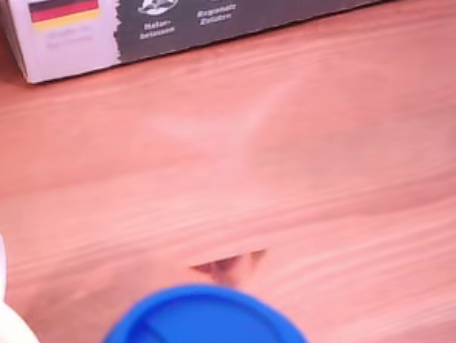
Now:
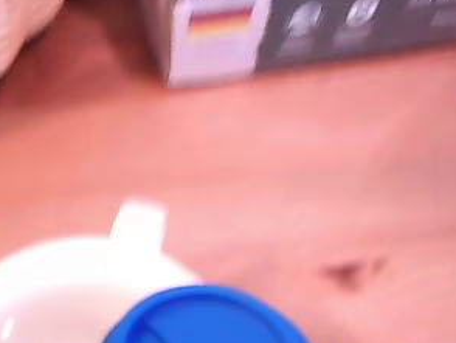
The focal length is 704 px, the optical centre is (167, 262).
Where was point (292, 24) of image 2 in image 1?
[146, 5]
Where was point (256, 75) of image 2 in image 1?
[123, 62]
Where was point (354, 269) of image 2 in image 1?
[230, 263]
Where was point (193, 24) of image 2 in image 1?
[35, 15]
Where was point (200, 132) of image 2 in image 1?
[65, 130]
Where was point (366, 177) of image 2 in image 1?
[243, 163]
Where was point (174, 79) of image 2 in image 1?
[32, 76]
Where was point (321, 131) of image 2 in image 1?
[194, 117]
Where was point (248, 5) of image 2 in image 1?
out of view
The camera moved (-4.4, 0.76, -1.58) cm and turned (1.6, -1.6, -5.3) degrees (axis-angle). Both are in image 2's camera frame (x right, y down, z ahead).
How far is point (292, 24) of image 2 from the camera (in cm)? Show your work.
In image 1: (146, 5)
Lens distortion: small
Corrected for the turn = (146, 5) rotated by (-1.6, 1.6, 5.3) degrees = (188, 27)
Parallax in x = 188 − 292 = -104 px
Pixels from centre = 188 − 167 = 21 px
Depth = (focal length × move right − pixels from centre × move ahead) ÷ parallax = (704 × (-4.4) − 21 × (-1.58)) ÷ (-104) = (-3097.6 − (-33.18)) ÷ (-104) = -3064.42 ÷ (-104) = 29.5 cm
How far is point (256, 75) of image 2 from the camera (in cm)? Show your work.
In image 1: (123, 62)
Lens distortion: small
Corrected for the turn = (123, 62) rotated by (-1.6, 1.6, 5.3) degrees = (161, 81)
Parallax in x = 161 − 256 = -95 px
Pixels from centre = 161 − 167 = -6 px
Depth = (focal length × move right − pixels from centre × move ahead) ÷ parallax = (704 × (-4.4) − (-6) × (-1.58)) ÷ (-95) = (-3097.6 − 9.48) ÷ (-95) = -3107.08 ÷ (-95) = 32.7 cm
